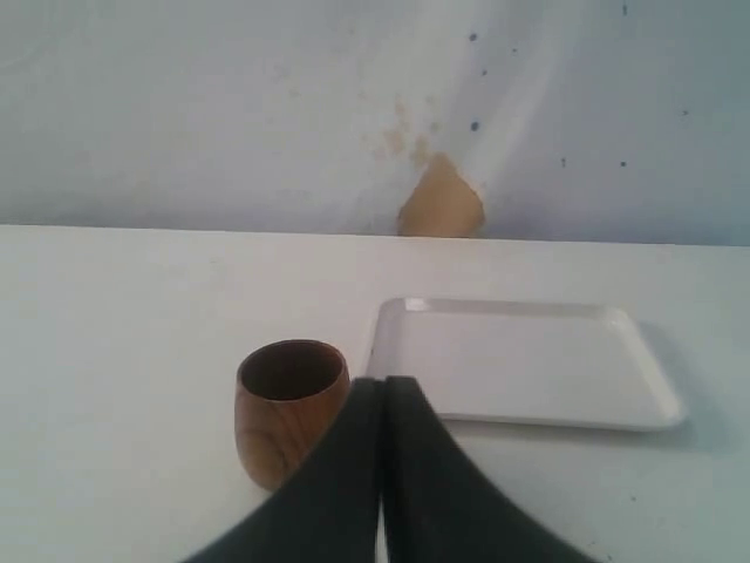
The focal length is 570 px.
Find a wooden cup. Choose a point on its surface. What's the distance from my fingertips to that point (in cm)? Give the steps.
Where the fingertips would meet: pixel (381, 409), depth ≈ 12.0 cm
Wooden cup: pixel (291, 405), depth ≈ 31.7 cm
Forward = object depth - fingertip depth = 31.7 - 12.0 = 19.7 cm
Right of the fingertips ≈ -4.7 cm
Down from the fingertips ≈ 5.0 cm
Total distance = sqrt(forward^2 + right^2 + down^2) = sqrt(19.7^2 + (-4.7)^2 + 5.0^2) = 20.9 cm
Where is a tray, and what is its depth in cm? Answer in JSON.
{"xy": [527, 364], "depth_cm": 48.2}
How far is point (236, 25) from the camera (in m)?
0.686
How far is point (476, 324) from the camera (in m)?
0.540
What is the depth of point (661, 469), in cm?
37.7
